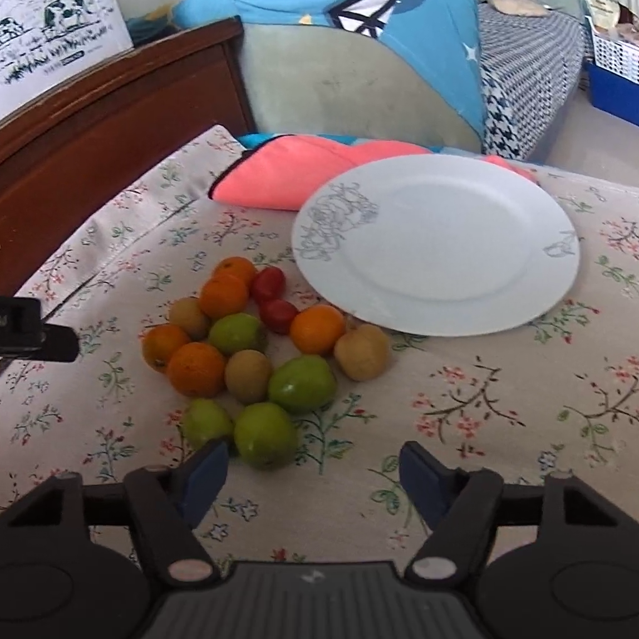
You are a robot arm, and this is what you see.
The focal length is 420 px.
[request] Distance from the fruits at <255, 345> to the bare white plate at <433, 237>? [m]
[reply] About 0.149m apart.
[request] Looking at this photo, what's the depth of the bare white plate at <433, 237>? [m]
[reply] Approximately 0.280m.
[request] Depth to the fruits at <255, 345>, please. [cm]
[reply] 23.5cm or so.
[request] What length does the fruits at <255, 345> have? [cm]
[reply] I'd guess 3.6cm.
